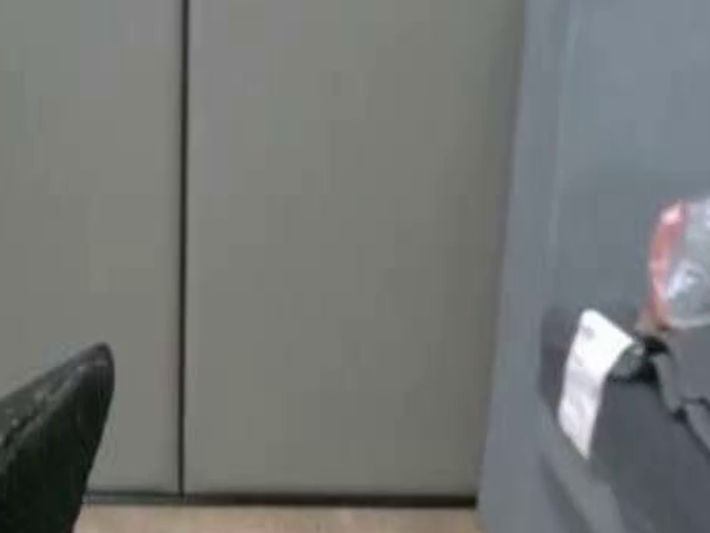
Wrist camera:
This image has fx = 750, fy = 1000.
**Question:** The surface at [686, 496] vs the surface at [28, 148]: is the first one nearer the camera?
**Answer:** Yes

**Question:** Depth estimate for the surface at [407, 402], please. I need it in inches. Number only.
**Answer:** 42.6

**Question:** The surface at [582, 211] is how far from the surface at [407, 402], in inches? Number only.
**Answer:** 14.2

